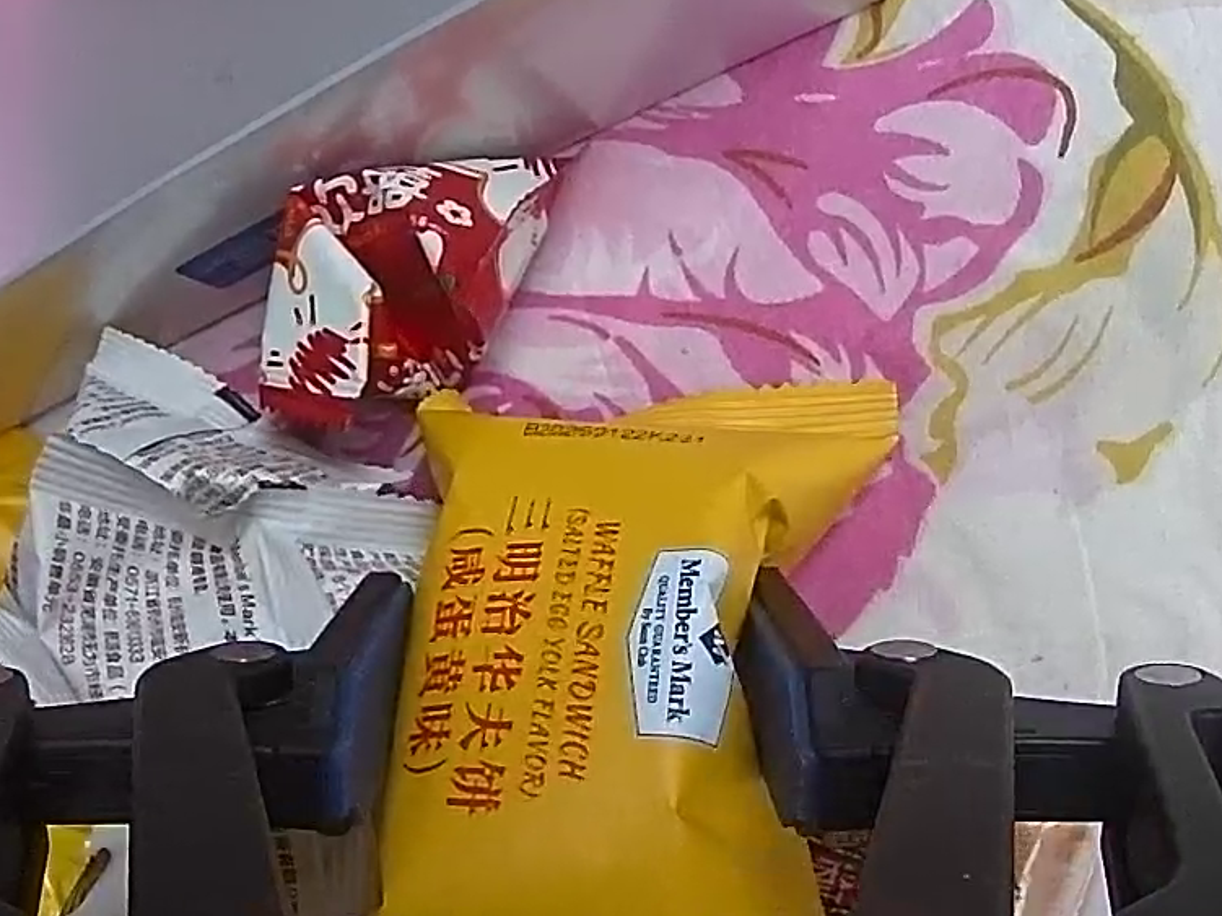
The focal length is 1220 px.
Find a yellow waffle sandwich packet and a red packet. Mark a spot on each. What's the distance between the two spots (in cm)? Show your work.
Yellow waffle sandwich packet: pixel (576, 778), depth: about 10.2 cm
Red packet: pixel (396, 264), depth: about 19.2 cm
Offset across the image: about 5.6 cm
Depth offset = 19.2 - 10.2 = 9.0 cm
Total distance = sqrt(offset across the image^2 + depth offset^2) = sqrt(5.6^2 + 9.0^2) = 10.6 cm
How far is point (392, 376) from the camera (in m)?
0.192
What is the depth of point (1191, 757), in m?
0.073
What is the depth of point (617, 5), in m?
0.187
